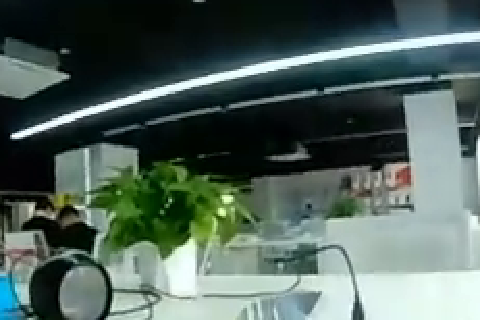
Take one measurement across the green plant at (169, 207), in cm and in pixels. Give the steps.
Physical size ≈ 29.4 cm
Endpoints: (110, 220), (234, 194)
Apparent size = sqrt((234 - 110)^2 + (220 - 194)^2) = 127 px
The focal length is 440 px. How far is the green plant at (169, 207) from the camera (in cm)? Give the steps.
Distance from the camera = focal length * physical size / apparent size = 440 * 29.4 / 127 = 101.9 cm
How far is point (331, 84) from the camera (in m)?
4.831
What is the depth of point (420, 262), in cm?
115.1
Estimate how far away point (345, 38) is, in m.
3.861
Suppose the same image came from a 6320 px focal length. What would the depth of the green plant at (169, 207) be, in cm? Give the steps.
Distance from the camera = focal length * physical size / apparent size = 6320 * 29.4 / 127 = 1463.1 cm
